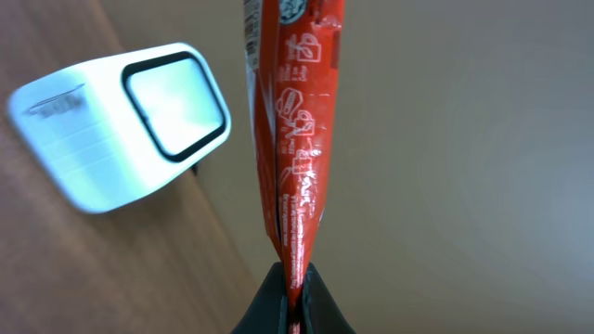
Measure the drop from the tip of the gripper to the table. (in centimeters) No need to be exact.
16cm
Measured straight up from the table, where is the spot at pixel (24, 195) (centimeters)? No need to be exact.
0cm
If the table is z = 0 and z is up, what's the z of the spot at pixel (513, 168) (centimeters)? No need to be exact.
36cm
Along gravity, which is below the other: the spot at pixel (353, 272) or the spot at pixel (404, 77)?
the spot at pixel (353, 272)
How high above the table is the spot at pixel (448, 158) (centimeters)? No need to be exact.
29cm
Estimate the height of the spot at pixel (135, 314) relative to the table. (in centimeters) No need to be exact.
0cm
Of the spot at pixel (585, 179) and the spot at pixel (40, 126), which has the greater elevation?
the spot at pixel (585, 179)
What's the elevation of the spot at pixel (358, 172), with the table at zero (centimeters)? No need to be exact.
19cm
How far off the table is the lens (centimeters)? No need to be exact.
19cm
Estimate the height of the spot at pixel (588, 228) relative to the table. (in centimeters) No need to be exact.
43cm
